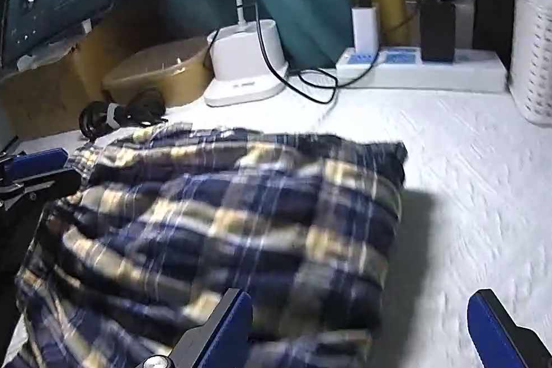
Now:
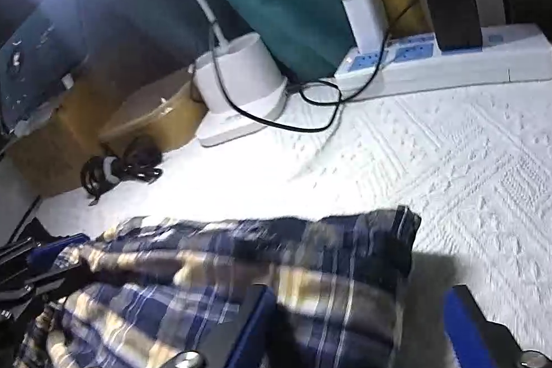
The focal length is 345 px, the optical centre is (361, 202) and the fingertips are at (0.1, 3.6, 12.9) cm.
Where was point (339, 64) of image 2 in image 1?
[338, 58]
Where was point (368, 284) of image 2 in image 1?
[386, 178]
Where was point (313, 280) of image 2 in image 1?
[351, 169]
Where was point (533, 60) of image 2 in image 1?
[490, 77]
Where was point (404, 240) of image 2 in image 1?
[401, 160]
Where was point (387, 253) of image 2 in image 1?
[393, 164]
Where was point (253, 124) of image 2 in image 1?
[260, 93]
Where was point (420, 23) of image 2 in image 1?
[404, 39]
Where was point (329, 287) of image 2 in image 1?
[362, 175]
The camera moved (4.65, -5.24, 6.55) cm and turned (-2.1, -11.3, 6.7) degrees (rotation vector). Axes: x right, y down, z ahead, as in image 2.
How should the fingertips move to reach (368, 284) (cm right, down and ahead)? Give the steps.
In image 1: (386, 178)
Lens distortion: small
With the camera's turn undone = (386, 178) rotated by (2.1, 11.3, -6.7) degrees = (452, 157)
Disparity in y = 157 - 284 = -127 px
Pixels from centre = 157 - 202 = -45 px
Depth = (focal length * move down - pixels from centre * move ahead) / disparity = (345 * (-5.24) - (-45) * 6.55) / (-127) = (-1807.8 - (-294.75)) / (-127) = -1513.05 / (-127) = 11.9 cm
Right of the camera = (x - centre x) * depth / focal length = (368 - 361) * 11.9 / 345 = 0.2 cm
Down from the camera = (y - centre y) * depth / focal length = (284 - 202) * 11.9 / 345 = 2.8 cm
From the fingertips = (right, down, depth) - fingertips = (0.2, 2.8, 11.9) - (0.1, 3.6, 12.9) = (0.1, -0.8, -1.0) cm
Between the fingers? yes
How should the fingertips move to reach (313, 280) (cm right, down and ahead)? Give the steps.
In image 1: (351, 169)
Lens distortion: small
With the camera's turn undone = (351, 169) rotated by (2.1, 11.3, -6.7) degrees = (415, 153)
Disparity in y = 153 - 280 = -127 px
Pixels from centre = 153 - 202 = -49 px
Depth = (focal length * move down - pixels from centre * move ahead) / disparity = (345 * (-5.24) - (-49) * 6.55) / (-127) = (-1807.8 - (-320.95)) / (-127) = -1486.85 / (-127) = 11.7 cm
Right of the camera = (x - centre x) * depth / focal length = (313 - 361) * 11.7 / 345 = -1.6 cm
Down from the camera = (y - centre y) * depth / focal length = (280 - 202) * 11.7 / 345 = 2.6 cm
From the fingertips = (right, down, depth) - fingertips = (-1.6, 2.6, 11.7) - (0.1, 3.6, 12.9) = (-1.7, -1.0, -1.2) cm
Between the fingers? maybe
